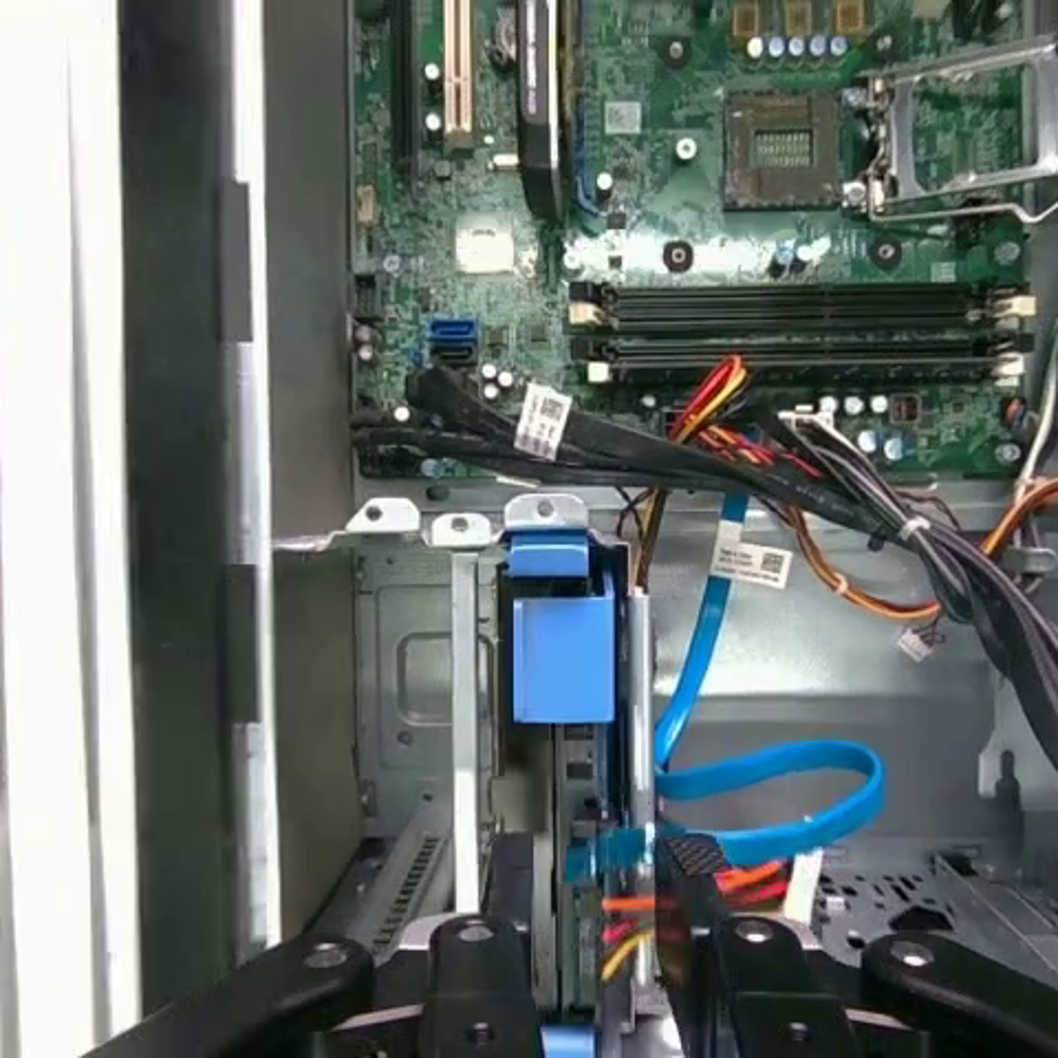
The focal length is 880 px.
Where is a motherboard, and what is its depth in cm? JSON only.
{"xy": [616, 197], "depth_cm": 31.9}
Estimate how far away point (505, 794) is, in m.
0.189
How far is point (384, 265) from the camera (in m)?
0.322
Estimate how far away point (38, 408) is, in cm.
34.9
